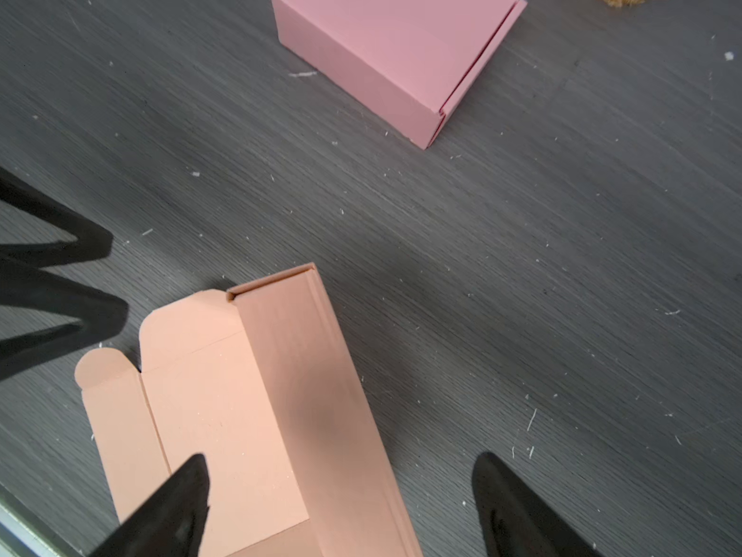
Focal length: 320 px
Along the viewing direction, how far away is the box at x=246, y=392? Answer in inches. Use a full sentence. The estimated depth of the box at x=246, y=392 from the camera is 9.5 inches.
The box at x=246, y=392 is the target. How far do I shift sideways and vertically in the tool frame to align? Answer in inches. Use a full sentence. In gripper coordinates, pointing the fingers straight at the box at x=246, y=392 calls for a shift of 2.8 inches left and 3.4 inches down.
